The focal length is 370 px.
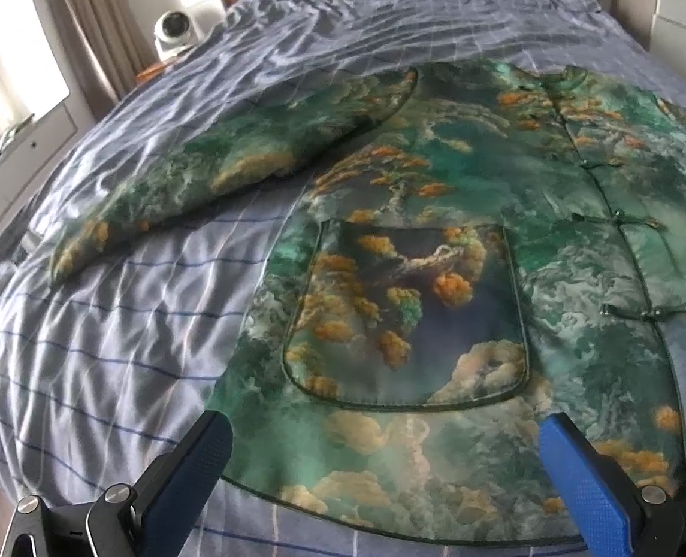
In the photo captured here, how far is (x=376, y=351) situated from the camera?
208 millimetres

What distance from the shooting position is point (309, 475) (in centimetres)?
16.8

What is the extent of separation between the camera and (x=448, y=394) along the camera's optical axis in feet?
0.597

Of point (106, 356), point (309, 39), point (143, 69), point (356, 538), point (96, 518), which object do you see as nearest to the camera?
point (96, 518)

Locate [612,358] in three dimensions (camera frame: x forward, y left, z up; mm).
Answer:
(168, -153, -43)

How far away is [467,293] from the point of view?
0.734ft

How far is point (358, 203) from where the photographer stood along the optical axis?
303mm

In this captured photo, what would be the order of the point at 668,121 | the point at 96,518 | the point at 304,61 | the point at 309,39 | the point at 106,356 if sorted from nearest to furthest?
the point at 96,518
the point at 106,356
the point at 668,121
the point at 304,61
the point at 309,39

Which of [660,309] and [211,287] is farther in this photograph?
[211,287]

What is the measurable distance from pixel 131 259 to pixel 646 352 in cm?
46.1

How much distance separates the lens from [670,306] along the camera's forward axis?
176mm

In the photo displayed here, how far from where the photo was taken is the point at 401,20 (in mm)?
909

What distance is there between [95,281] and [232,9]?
1.510 metres

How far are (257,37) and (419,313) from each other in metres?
1.178

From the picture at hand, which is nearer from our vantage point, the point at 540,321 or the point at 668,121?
the point at 540,321

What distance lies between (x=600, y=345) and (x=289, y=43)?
99.7cm

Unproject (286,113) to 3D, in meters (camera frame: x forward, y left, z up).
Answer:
(0.448, 0.078, 0.215)

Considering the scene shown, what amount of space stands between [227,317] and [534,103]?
440mm

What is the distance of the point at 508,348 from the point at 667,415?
10.8 centimetres

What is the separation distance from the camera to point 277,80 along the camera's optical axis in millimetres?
623

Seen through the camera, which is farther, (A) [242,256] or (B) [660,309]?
(A) [242,256]

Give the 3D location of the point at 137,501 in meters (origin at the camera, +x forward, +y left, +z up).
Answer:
(0.063, 0.048, -0.048)

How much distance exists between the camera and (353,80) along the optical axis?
494mm
